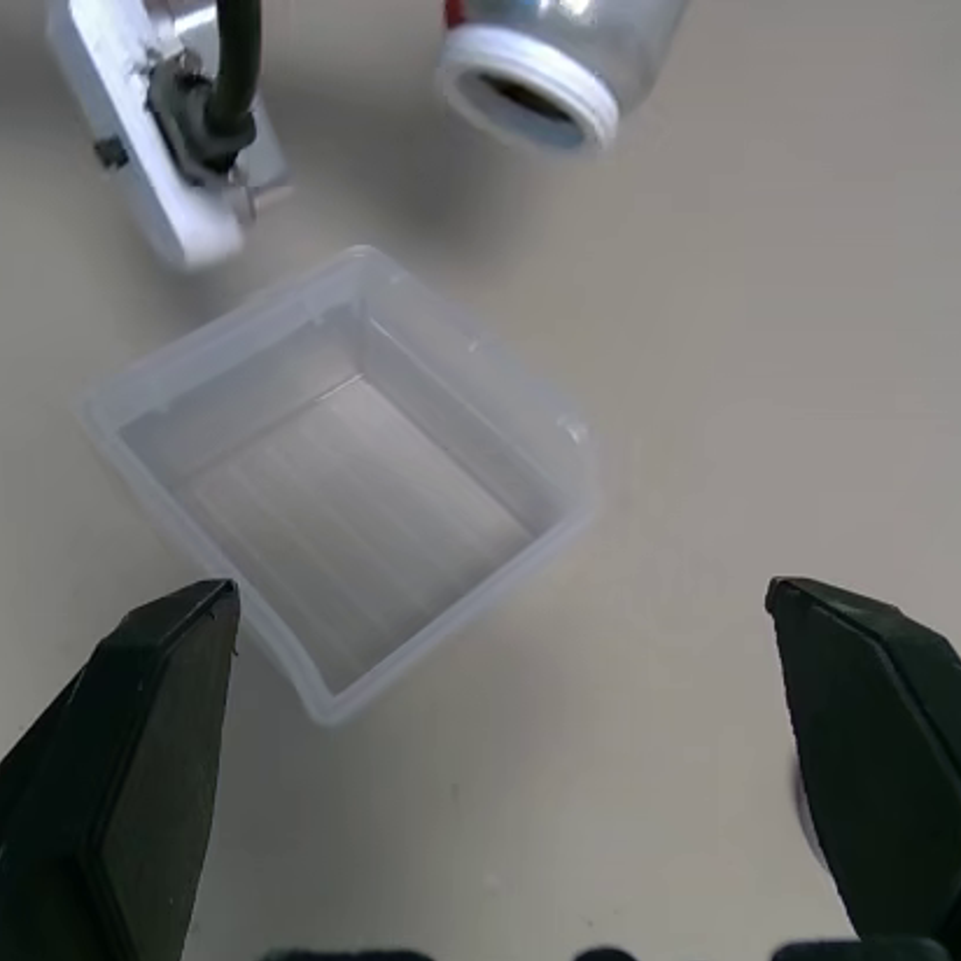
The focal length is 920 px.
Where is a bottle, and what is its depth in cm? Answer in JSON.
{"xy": [546, 75], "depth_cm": 20.7}
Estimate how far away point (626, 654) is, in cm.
25.5
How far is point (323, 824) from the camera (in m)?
0.228
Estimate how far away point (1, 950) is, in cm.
7.1
